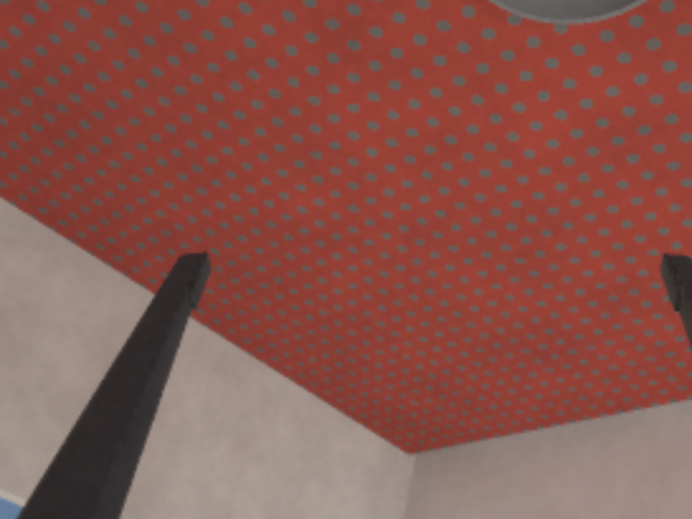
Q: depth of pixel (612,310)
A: 665mm.
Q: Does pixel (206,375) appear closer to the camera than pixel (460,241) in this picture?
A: No.
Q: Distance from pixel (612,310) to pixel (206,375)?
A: 398mm.
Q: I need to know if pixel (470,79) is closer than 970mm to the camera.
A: Yes.
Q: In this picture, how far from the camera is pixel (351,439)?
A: 941mm.
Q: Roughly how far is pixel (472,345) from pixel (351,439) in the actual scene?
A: 242mm.
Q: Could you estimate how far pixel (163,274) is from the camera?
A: 785mm.
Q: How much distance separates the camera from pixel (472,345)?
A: 761mm.
